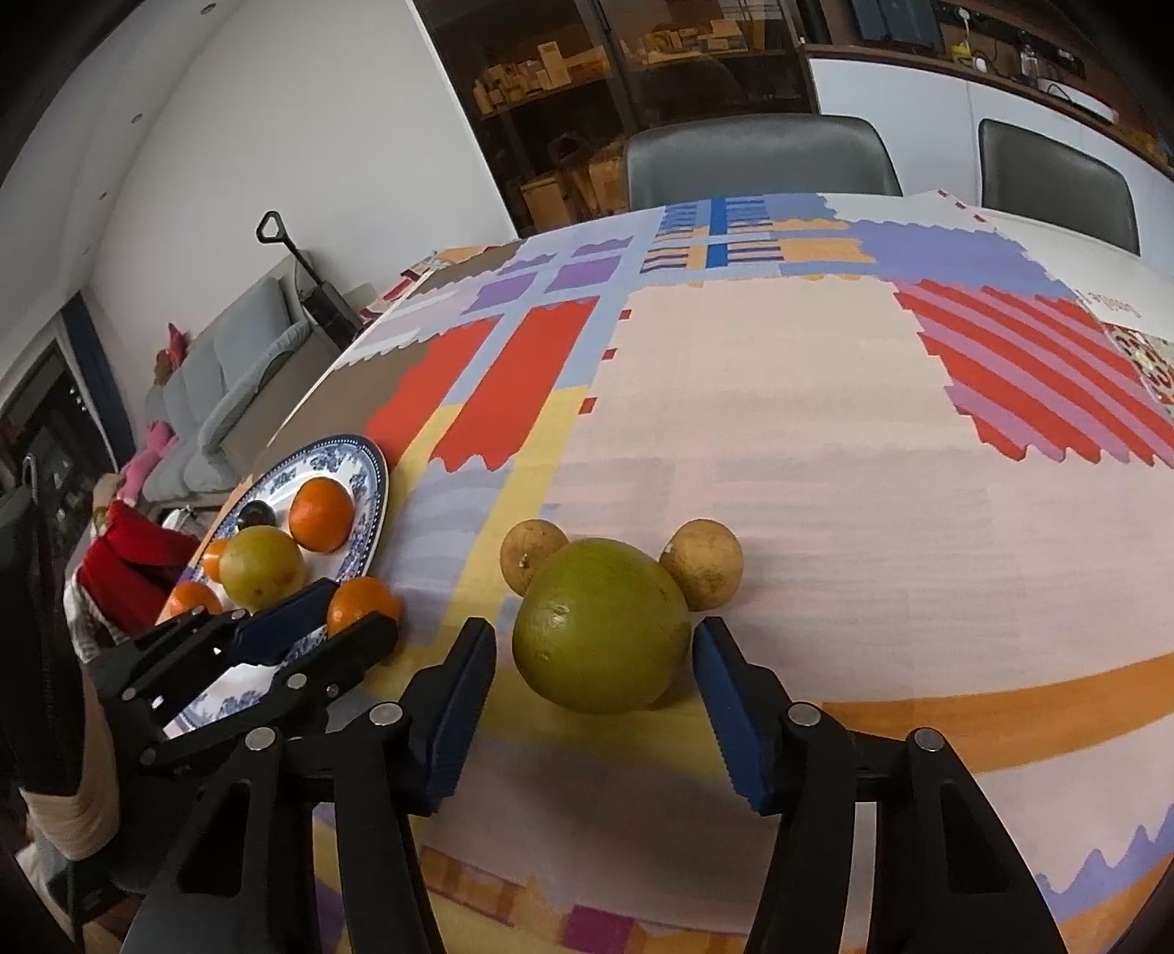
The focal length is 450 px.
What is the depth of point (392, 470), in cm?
25.1
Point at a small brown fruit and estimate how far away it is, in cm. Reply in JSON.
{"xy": [703, 555], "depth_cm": 12.5}
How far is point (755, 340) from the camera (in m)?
0.226
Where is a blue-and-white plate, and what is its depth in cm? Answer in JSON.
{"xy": [348, 459], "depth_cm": 25.7}
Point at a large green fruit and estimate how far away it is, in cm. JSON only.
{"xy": [601, 627], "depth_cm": 10.2}
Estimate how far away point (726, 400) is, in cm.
20.1
